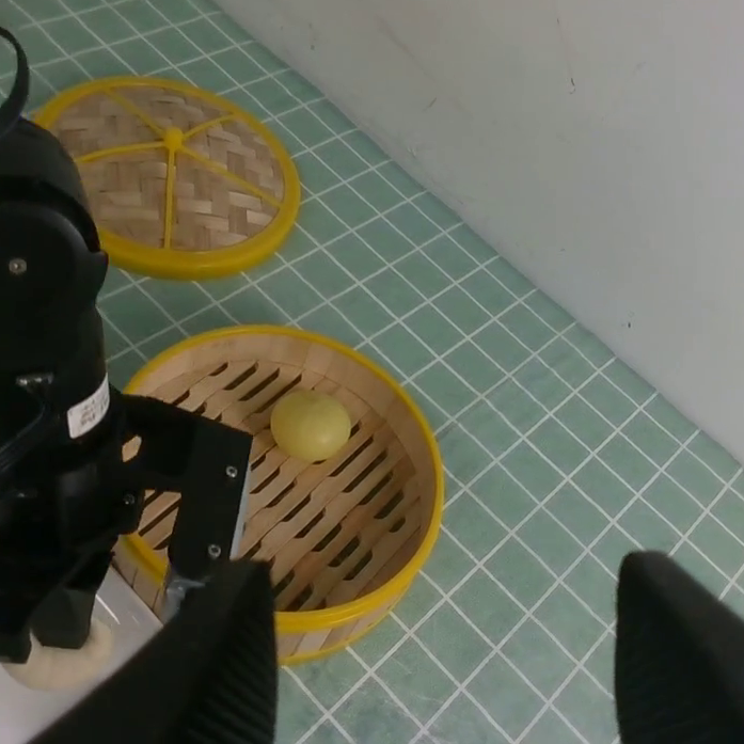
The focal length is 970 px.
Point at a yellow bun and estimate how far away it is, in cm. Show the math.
Location: (312, 422)
Endpoints: (283, 398), (335, 451)
Span in pixels = √((335 − 283)² + (451 − 398)²) = 74 px
Real span ≈ 5.1 cm
Distance = focal length × real span / span in pixels = 970 × 5.1 / 74 = 66.9 cm
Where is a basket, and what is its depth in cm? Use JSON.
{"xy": [345, 512], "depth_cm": 66.2}
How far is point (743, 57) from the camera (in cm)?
68.8
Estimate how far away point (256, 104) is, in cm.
96.3
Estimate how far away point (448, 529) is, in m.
0.722
